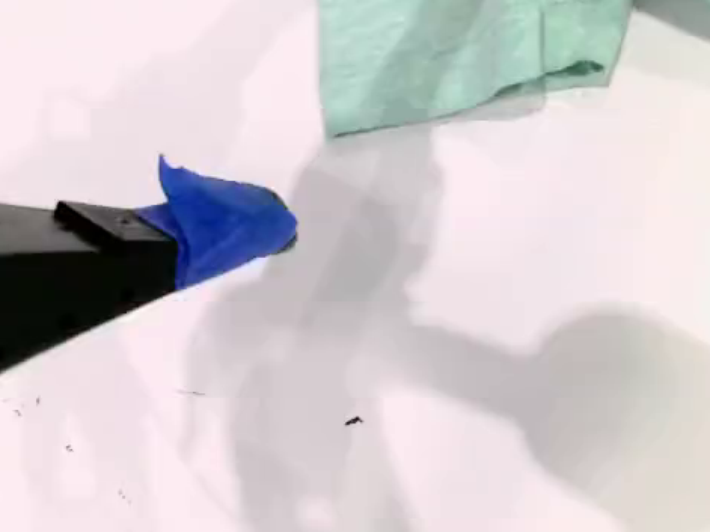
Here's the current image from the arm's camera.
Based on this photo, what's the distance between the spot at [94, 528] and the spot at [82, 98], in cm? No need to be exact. ~16 centimeters.
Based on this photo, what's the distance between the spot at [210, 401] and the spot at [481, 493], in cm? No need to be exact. ~8 centimeters.
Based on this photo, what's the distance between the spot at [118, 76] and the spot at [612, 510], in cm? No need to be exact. ~19 centimeters.
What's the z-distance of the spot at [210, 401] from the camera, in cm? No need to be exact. ~18 centimeters.
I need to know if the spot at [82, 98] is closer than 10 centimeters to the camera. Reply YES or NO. NO.
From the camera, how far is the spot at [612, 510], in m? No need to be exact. ~0.12 meters.
